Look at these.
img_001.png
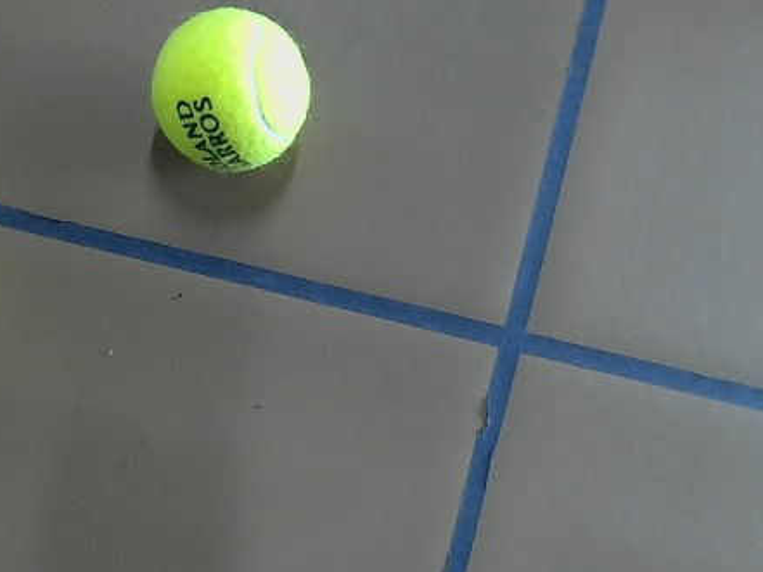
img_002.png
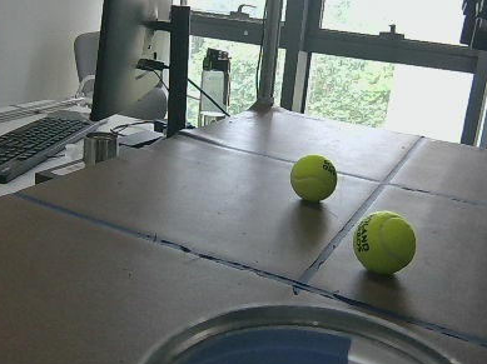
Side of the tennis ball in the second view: right.
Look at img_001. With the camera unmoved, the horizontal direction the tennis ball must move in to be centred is right.
